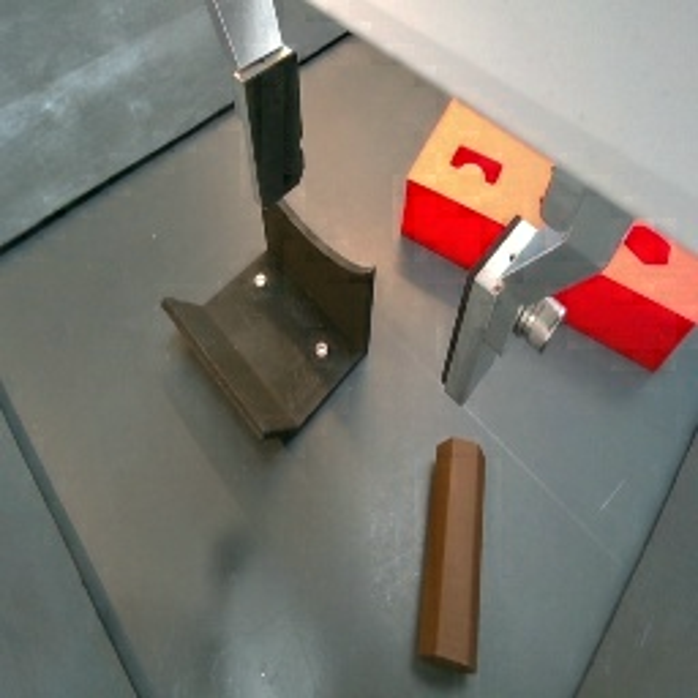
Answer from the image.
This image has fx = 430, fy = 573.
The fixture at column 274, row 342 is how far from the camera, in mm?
339mm
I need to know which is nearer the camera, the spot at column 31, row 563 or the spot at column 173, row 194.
The spot at column 31, row 563
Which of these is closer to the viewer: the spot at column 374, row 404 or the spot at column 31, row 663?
The spot at column 31, row 663
